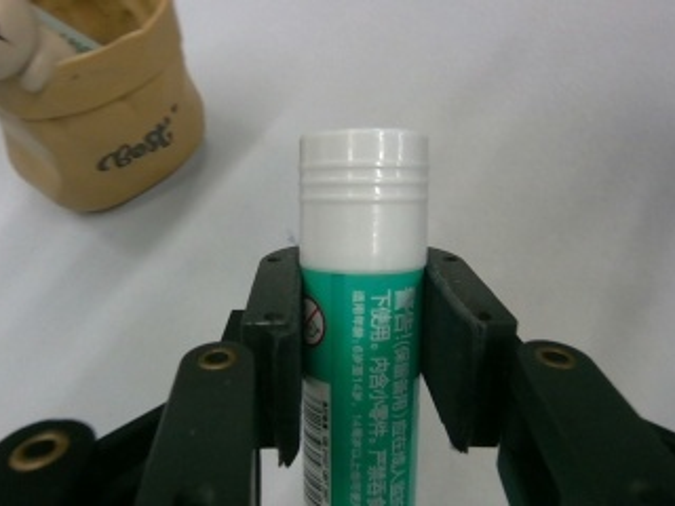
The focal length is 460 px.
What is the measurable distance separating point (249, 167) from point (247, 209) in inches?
0.93

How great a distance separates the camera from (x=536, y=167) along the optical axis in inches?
9.21

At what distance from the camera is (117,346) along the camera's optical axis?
17.9cm

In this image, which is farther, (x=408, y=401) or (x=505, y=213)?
(x=505, y=213)

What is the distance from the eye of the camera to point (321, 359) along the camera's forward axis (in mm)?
78

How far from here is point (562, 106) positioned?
254 mm

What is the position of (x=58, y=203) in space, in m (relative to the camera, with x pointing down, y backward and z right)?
(-0.021, -0.191, -0.120)

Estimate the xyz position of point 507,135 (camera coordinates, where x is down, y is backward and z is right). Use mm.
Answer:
(-61, -241, 88)

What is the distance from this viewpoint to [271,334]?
0.206ft

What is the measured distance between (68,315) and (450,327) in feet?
0.558

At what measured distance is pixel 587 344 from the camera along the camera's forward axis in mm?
195

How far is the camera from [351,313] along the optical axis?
7.5 cm

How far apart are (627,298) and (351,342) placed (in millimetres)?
182

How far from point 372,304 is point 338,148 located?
26mm

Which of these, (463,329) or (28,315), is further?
(28,315)

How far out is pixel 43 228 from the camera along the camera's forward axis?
198 mm

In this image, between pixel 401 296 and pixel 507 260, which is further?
pixel 507 260
